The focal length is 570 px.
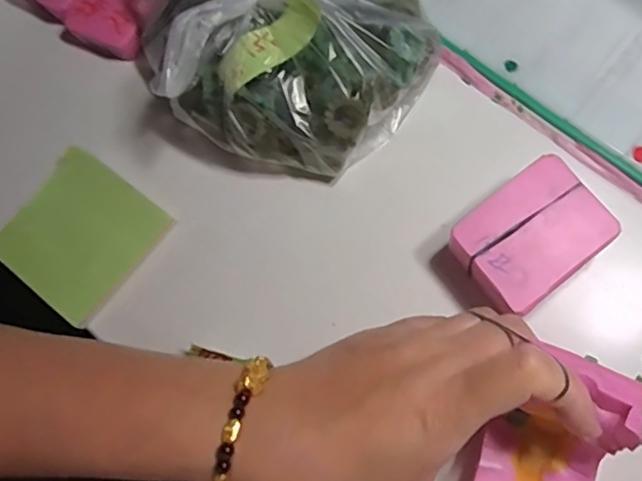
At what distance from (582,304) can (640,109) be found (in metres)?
0.121

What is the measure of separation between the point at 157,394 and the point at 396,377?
9.6cm

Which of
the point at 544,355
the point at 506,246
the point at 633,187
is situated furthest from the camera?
the point at 633,187

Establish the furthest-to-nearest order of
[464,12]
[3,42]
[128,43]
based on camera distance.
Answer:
[3,42], [128,43], [464,12]

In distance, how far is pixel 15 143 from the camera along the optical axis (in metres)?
0.489

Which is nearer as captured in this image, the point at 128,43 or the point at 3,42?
the point at 128,43

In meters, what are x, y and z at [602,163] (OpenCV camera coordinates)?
(0.166, -0.045, 0.308)

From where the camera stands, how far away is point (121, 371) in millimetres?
260

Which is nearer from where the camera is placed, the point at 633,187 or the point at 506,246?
the point at 506,246

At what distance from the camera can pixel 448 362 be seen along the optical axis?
0.770 ft

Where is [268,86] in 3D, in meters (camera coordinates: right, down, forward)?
(-0.026, -0.084, 0.310)

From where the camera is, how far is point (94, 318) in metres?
0.346

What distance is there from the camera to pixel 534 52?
1.067ft

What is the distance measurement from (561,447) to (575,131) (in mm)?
175

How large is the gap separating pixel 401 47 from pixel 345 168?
0.080m

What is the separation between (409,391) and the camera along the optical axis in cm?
22.9

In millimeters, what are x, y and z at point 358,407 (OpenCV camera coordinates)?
(17, 66, 229)

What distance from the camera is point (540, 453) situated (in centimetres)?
26.6

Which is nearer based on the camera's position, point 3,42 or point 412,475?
point 412,475

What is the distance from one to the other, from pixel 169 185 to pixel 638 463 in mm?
304

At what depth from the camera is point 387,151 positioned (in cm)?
33.9

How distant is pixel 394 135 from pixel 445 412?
177 millimetres

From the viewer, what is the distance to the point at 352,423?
0.227 m
